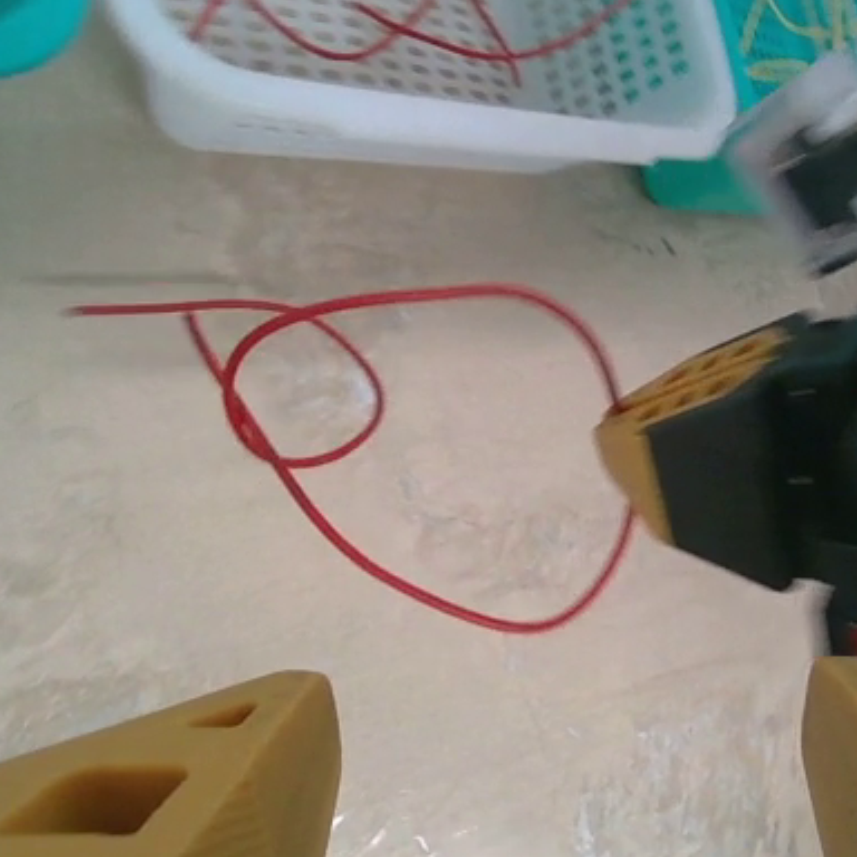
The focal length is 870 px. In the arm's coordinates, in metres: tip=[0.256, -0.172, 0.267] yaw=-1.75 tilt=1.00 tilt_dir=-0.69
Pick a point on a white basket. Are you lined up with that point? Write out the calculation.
White basket: pixel (637, 97)
Going straight down, the gripper lands at: (100, 708)
Error right in the picture ≈ 0.174 m
Error up in the picture ≈ 0.279 m
Picture right, in the arm's axes = (cos(yaw), sin(yaw)) = (cos(-1.75), sin(-1.75)) = (-0.178, -0.984)
Picture up, in the arm's axes = (-sin(yaw), cos(yaw)) = (0.984, -0.178)
Move = error right × picture right + error up × picture up = 0.174 × (-0.178, -0.984) + 0.279 × (0.984, -0.178) = (0.244, -0.221) m
Goal = tip + move = (0.256, -0.172) + (0.244, -0.221) = (0.500, -0.393) m
Distance to move = √(0.244² + (-0.221)²) = 0.329 m
Lined up (within 0.02 m)? 0.329 ≥ 0.02, so no
